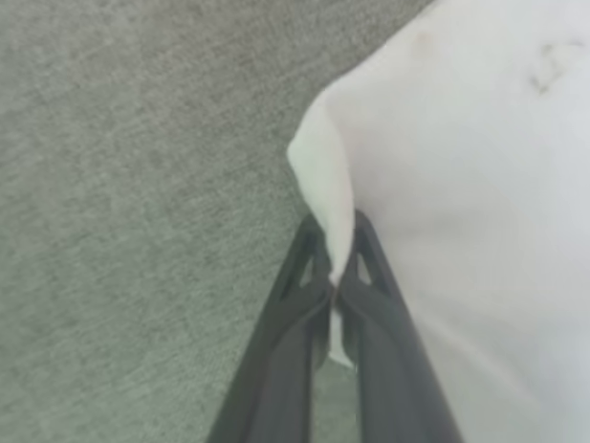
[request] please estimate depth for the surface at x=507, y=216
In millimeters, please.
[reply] 102 mm.
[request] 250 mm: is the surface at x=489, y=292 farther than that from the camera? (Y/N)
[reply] N.
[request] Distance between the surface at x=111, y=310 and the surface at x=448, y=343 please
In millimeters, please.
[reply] 78 mm.
